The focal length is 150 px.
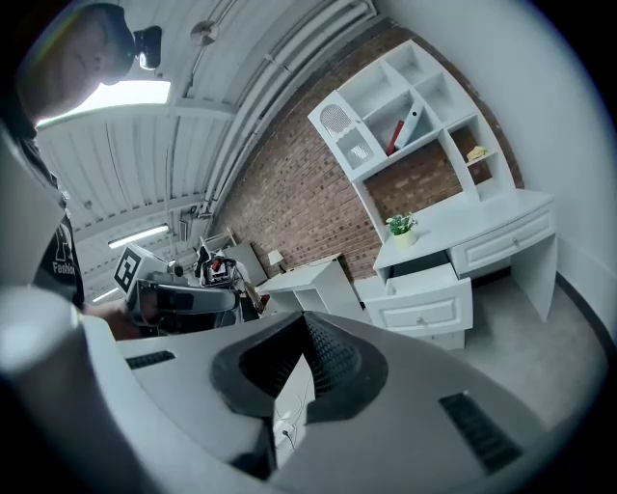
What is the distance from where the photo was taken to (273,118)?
1.456m

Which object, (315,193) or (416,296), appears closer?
(416,296)

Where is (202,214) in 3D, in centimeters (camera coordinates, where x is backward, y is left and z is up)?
(-267.9, 216.0, 57.4)

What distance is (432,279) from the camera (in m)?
0.592

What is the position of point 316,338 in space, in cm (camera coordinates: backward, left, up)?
(-9.2, -0.8, -6.8)

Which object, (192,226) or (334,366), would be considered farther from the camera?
(192,226)

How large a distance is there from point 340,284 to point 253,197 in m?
1.760

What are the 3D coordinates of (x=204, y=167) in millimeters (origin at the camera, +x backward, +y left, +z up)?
(-2003, 1686, 1249)

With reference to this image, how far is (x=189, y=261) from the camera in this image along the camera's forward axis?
421.8 cm

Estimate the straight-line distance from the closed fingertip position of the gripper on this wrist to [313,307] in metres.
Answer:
1.420

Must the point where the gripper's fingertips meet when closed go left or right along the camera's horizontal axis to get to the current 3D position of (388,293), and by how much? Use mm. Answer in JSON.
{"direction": "right", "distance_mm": 430}

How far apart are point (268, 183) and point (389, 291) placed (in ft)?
5.999

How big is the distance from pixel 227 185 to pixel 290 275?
5.992 ft

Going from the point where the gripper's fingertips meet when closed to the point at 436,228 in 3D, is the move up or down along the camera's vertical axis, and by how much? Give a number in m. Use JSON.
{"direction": "up", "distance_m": 0.133}

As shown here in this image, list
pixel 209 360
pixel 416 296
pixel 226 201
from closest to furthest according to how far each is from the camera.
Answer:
pixel 209 360 → pixel 416 296 → pixel 226 201

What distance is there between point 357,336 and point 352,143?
3.679 ft

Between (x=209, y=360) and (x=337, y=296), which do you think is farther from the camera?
(x=337, y=296)

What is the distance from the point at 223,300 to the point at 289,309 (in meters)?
1.834

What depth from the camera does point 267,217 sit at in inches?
81.75

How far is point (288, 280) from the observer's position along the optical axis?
4.994ft

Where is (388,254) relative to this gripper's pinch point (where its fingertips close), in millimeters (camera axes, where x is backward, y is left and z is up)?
(-663, -486, -18)

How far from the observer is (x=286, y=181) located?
1673 millimetres

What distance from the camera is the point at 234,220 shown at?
2.668 metres

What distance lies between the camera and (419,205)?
0.986 metres

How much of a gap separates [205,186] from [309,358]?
332.6cm

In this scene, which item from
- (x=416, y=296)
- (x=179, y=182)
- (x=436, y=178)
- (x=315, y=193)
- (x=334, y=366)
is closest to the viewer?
(x=334, y=366)

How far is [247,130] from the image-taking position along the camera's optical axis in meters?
1.418
